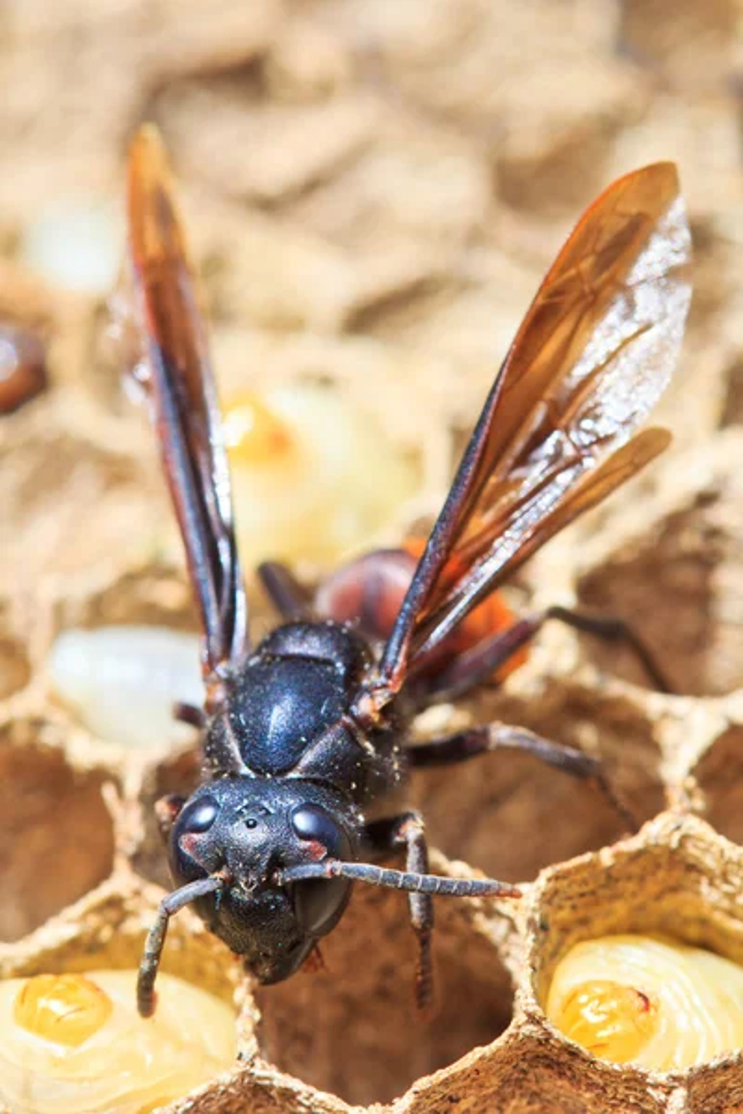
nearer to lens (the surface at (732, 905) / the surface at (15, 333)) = surface at (732, 905)
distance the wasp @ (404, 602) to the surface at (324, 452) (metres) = 0.02
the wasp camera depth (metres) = 0.06
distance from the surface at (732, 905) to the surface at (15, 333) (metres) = 0.04
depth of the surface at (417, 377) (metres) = 0.08
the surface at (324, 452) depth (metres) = 0.08
